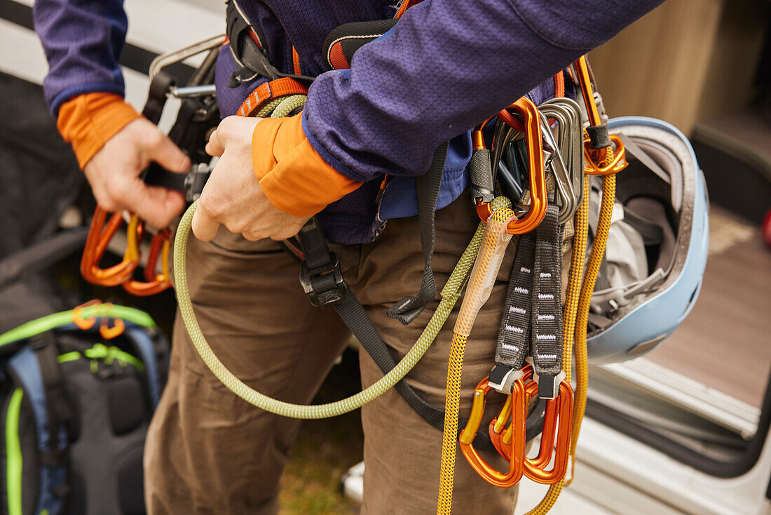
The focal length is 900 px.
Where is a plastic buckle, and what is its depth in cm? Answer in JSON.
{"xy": [322, 276], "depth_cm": 84.6}
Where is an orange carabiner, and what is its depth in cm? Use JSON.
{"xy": [532, 170], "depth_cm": 74.9}
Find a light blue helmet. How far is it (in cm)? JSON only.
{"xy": [662, 239], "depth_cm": 100.5}
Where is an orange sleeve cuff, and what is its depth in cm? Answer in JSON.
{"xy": [294, 168], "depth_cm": 72.2}
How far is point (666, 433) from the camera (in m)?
1.41
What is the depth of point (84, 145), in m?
1.04
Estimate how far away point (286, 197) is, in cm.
74.3
